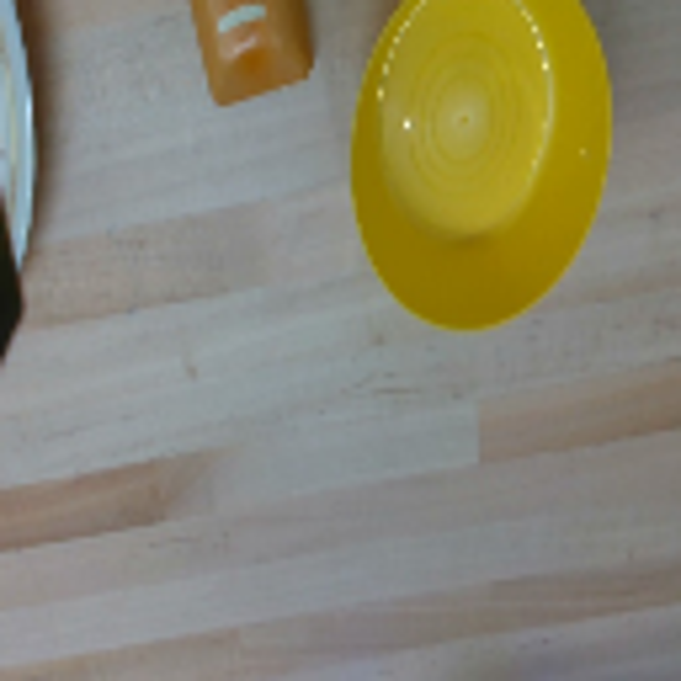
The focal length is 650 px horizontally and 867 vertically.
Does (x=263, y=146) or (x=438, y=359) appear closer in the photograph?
(x=263, y=146)

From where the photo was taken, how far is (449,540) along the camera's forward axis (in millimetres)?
429

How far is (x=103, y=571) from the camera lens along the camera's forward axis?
437 millimetres

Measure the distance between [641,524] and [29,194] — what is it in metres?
0.386

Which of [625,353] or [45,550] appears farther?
[45,550]

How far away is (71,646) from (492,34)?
1.316 ft

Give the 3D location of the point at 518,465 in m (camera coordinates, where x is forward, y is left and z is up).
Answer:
(0.407, -0.109, -0.059)

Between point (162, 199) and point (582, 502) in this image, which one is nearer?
point (162, 199)

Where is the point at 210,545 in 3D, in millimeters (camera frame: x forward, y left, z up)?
(429, 85, -101)

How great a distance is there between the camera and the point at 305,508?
41.9 centimetres

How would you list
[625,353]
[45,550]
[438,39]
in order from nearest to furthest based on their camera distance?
[438,39] → [625,353] → [45,550]

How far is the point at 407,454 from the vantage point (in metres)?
0.404

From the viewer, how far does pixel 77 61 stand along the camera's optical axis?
1.045 feet

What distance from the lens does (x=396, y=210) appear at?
1.101 ft

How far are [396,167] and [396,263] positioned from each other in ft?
0.129

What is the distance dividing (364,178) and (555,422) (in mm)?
172

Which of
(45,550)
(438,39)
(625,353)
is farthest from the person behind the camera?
(45,550)

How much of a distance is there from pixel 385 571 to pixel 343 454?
7.7 centimetres

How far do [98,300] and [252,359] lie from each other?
0.287 feet

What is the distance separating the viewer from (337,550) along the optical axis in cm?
43.2

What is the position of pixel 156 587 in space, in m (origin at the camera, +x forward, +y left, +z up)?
(0.442, 0.123, -0.125)

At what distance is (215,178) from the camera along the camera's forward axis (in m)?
0.339

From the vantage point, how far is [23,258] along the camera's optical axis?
34.8 centimetres
